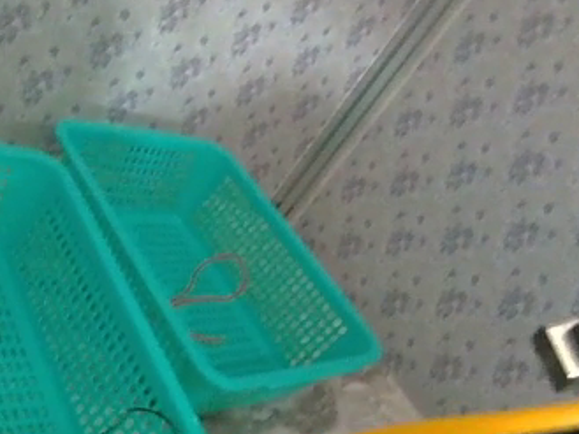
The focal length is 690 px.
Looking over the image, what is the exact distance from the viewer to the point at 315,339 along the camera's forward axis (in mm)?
766

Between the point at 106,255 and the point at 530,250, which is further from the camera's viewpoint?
the point at 530,250

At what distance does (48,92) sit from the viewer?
753 millimetres

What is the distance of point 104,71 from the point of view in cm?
77.7

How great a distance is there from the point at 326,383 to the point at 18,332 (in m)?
0.38

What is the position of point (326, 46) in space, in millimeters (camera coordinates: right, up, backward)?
(47, 229, -950)

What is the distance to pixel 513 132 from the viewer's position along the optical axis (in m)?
0.92

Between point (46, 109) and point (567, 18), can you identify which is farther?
point (567, 18)

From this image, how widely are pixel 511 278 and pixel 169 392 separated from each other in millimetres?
549

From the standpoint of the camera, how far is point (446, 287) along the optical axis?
0.96 m

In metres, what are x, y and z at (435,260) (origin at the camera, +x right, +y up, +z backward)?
(0.197, -0.061, -0.979)

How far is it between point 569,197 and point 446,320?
0.22 meters

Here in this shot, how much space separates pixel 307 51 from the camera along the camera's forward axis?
939mm

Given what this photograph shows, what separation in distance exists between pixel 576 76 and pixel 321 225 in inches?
16.34

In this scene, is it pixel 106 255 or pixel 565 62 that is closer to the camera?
pixel 106 255

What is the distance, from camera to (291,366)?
2.537 ft

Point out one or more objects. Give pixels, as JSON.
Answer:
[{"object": "yellow-orange wire", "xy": [542, 420]}]

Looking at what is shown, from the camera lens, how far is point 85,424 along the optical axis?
535 millimetres
